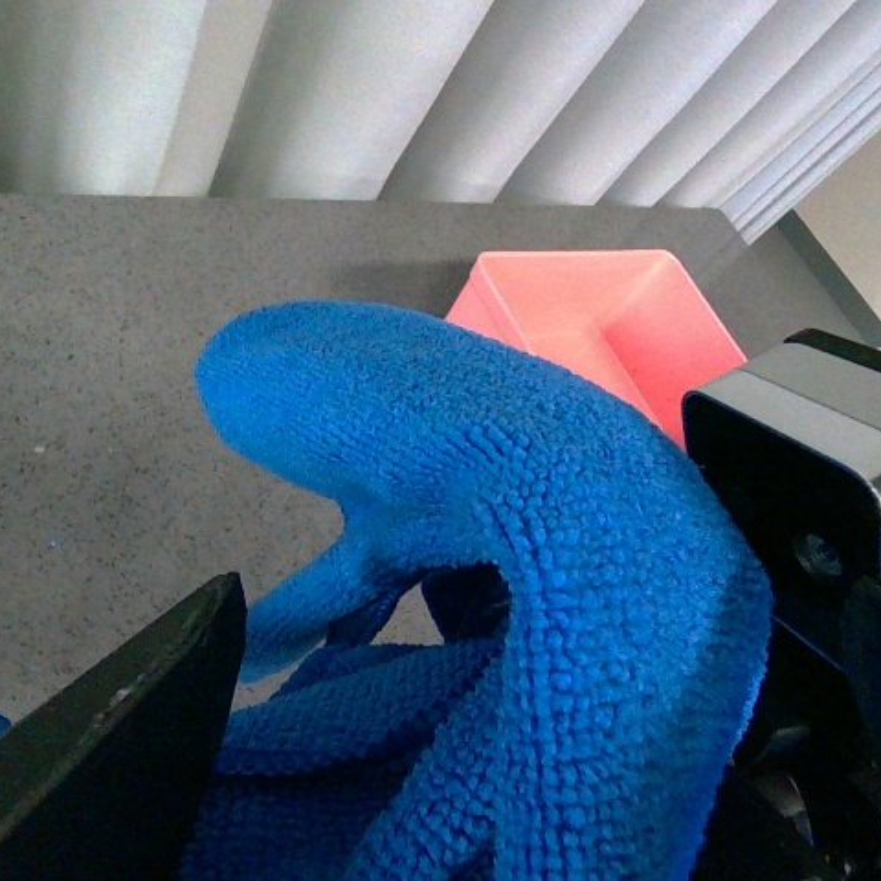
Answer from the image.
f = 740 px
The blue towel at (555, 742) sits 0.032 metres from the gripper's fingertips.
